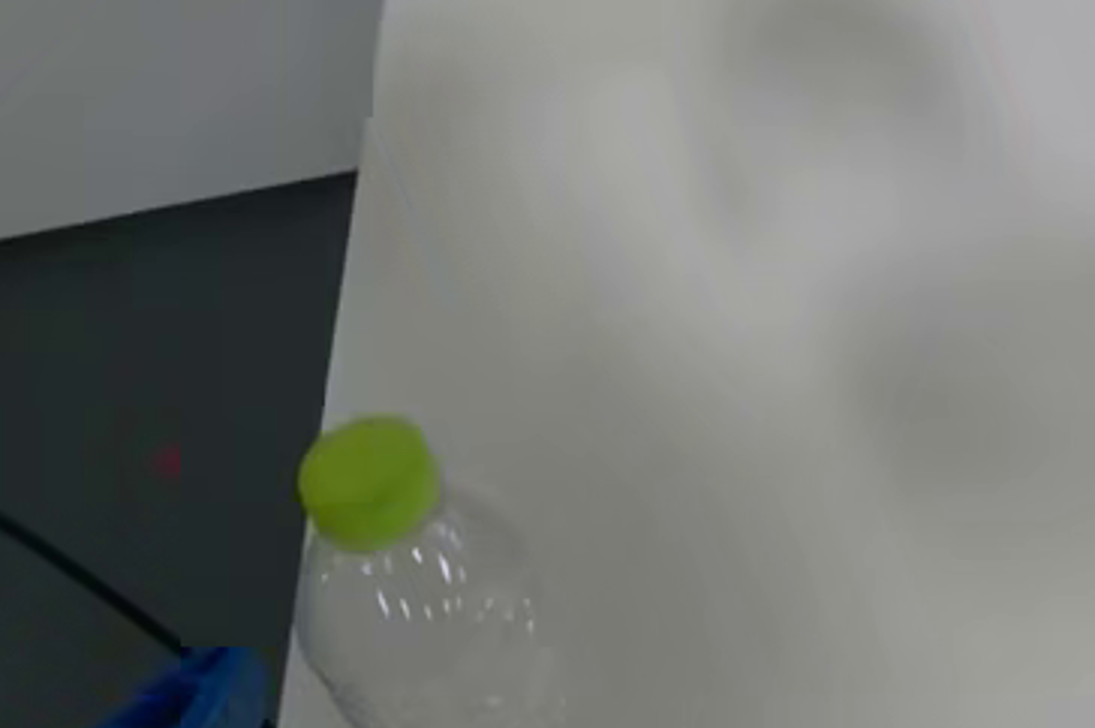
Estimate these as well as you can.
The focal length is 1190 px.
1. Range to the bottle seen at column 431, row 627? Measure in mm.
Looks like 286 mm.
2. I'm about to grab the lime-green cap seen at column 365, row 479. How wide is it? Measure in mm.
Maybe 31 mm.
3. What's the 3D distance the lime-green cap seen at column 365, row 479 to the bottle seen at column 431, row 627? Measure in mm.
~41 mm
